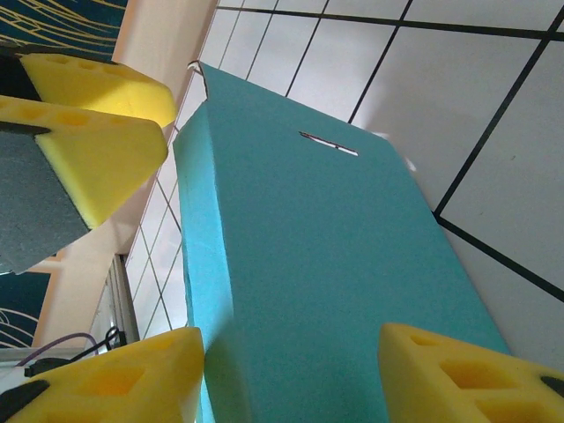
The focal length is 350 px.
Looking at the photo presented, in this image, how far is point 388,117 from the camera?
0.232 metres

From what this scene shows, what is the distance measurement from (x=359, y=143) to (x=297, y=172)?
0.215 feet

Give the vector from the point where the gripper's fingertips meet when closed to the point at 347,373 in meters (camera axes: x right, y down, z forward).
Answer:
(0.016, 0.009, 0.002)

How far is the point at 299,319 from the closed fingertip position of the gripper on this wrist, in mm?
8

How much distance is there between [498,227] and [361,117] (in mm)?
124

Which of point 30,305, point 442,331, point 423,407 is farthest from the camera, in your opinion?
point 30,305

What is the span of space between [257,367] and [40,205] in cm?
8.4

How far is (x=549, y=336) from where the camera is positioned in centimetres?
14.3

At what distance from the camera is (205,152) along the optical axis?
12.1 centimetres

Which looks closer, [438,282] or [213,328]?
[213,328]

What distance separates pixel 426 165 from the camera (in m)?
0.203

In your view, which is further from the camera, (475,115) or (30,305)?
(30,305)

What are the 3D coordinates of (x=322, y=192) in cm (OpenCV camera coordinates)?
(1.7, -0.9, 14.1)

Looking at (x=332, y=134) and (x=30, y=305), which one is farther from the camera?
(x=30, y=305)

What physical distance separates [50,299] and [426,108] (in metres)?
0.858

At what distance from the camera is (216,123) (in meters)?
0.129

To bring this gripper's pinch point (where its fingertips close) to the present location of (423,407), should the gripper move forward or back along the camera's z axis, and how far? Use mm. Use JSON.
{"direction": "back", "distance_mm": 28}

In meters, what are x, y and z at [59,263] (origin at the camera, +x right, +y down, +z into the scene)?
(-0.476, 0.104, 0.739)

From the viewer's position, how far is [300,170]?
0.141 meters

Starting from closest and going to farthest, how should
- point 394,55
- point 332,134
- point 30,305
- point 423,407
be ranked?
1. point 423,407
2. point 332,134
3. point 394,55
4. point 30,305

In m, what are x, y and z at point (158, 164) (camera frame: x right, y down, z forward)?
(-0.046, -0.019, 0.129)

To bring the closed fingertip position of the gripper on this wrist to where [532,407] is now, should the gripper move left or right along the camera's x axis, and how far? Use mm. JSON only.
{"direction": "right", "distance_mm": 39}

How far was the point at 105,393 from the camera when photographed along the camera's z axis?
0.071 metres

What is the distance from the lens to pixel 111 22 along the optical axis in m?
0.574

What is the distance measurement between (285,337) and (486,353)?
0.152 feet

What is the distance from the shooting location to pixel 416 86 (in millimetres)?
218

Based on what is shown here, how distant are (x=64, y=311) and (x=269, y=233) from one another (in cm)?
87.5
